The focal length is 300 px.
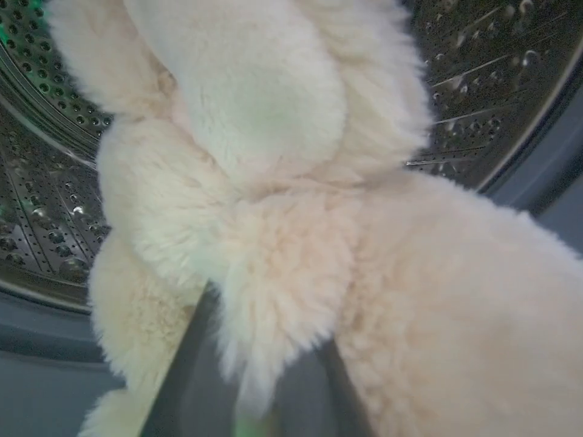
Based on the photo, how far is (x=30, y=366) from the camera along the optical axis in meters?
0.12

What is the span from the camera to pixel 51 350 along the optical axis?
0.439 ft

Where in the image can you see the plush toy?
(302, 243)

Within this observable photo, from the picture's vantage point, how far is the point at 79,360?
5.51 inches

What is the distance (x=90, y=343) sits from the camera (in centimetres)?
15.2

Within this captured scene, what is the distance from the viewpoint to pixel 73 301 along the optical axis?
0.16 meters

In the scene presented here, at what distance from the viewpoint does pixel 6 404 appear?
105 mm
